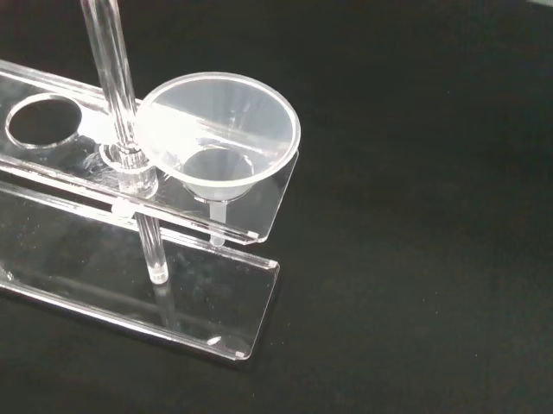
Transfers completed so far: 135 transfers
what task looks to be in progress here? It looks like lab glassware is being set up in a rack.
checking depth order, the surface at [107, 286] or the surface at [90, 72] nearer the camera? the surface at [107, 286]
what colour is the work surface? The work surface is black.
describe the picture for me A clear plastic rack on a dark surface holds a clear glass tube and a translucent funnel, with an empty hole to their left.
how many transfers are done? 135 transfers are done.
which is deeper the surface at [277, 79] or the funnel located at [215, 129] the surface at [277, 79]
